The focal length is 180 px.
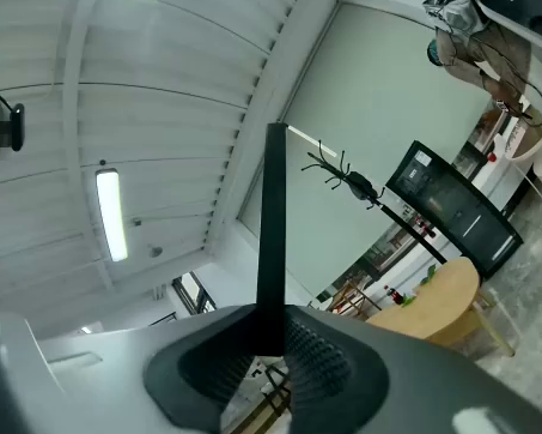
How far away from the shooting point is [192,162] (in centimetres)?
222.9

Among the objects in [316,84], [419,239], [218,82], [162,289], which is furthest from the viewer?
[162,289]

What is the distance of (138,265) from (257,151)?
2.759 metres

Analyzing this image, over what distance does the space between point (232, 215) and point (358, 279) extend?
7.663ft

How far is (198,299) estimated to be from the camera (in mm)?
5680

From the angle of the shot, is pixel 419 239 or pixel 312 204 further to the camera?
pixel 312 204

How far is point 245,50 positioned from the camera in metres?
1.625

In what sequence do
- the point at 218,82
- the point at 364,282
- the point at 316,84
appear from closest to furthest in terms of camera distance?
the point at 218,82, the point at 316,84, the point at 364,282

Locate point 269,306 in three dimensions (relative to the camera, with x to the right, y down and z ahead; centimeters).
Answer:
(-0.1, 5.8, 11.0)

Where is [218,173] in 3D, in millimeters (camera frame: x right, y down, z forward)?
(-823, -683, 2716)

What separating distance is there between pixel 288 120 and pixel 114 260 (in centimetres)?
290.1

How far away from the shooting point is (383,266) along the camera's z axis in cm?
202.8

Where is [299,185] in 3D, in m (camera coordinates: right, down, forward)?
(0.390, -0.432, 2.413)

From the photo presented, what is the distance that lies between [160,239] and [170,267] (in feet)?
2.692

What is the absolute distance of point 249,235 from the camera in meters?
3.143

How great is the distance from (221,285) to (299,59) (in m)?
4.363

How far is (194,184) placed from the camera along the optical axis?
8.237ft

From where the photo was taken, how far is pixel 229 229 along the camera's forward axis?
3242 mm

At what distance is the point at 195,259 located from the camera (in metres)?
3.599

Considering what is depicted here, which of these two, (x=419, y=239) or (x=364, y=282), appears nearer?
(x=419, y=239)

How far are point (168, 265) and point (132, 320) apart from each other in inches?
224.49

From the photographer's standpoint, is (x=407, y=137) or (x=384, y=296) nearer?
(x=407, y=137)

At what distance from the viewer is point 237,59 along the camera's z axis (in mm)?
1646
